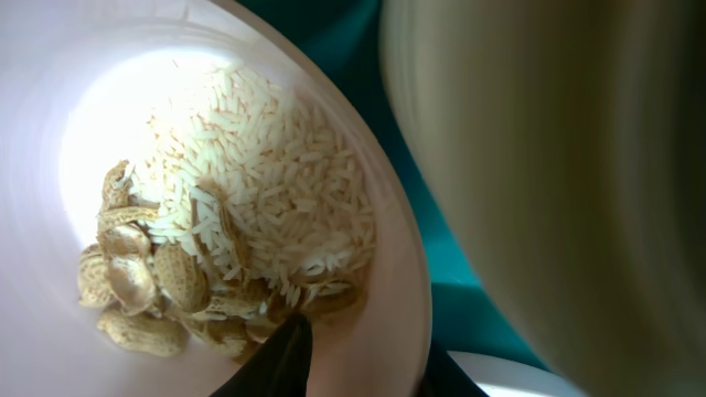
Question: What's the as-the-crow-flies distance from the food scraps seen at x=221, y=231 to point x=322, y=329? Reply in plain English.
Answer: The segment joining the food scraps seen at x=221, y=231 and point x=322, y=329 has a length of 3.8 centimeters.

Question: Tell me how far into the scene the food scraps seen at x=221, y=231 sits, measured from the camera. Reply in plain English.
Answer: Looking through the camera, the food scraps seen at x=221, y=231 is about 9.2 centimeters away.

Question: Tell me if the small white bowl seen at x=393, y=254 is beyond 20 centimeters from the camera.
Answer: no

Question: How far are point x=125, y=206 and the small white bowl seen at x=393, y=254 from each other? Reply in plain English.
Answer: As the crow flies, point x=125, y=206 to the small white bowl seen at x=393, y=254 is 7.3 centimeters.

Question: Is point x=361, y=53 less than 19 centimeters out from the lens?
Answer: yes

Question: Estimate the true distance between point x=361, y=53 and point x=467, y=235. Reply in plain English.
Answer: Point x=361, y=53 and point x=467, y=235 are 5.5 centimeters apart.

